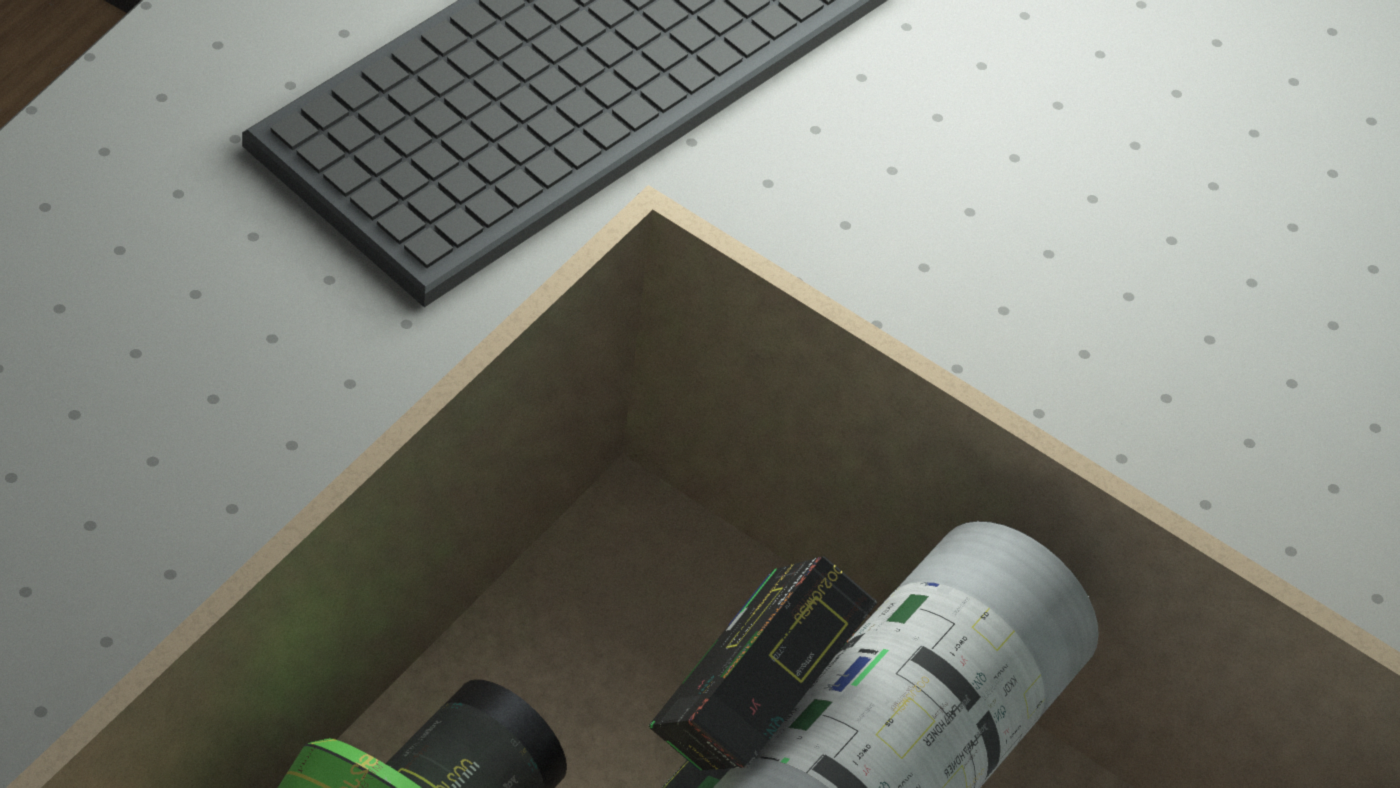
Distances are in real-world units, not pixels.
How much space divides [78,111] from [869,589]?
0.46 metres

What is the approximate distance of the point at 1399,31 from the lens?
1850mm

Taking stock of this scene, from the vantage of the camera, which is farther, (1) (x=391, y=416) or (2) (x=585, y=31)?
(2) (x=585, y=31)

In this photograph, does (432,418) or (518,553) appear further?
(518,553)

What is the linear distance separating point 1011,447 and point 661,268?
0.574 ft

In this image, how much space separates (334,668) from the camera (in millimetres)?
1480

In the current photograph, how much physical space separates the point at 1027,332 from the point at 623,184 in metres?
0.21

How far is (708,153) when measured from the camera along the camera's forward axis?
5.757 feet

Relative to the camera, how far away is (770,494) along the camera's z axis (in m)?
1.58

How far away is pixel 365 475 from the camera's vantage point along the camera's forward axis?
1.40 metres

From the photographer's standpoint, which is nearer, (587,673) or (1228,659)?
(1228,659)

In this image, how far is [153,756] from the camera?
1.37m

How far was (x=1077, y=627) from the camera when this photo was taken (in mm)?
1430

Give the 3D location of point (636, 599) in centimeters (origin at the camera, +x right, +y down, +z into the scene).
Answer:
(-2.8, 9.0, 158.4)

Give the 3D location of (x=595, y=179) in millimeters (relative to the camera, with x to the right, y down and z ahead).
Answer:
(-49, -102, 1721)

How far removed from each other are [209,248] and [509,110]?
0.16 m

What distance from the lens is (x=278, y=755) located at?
58.27 inches
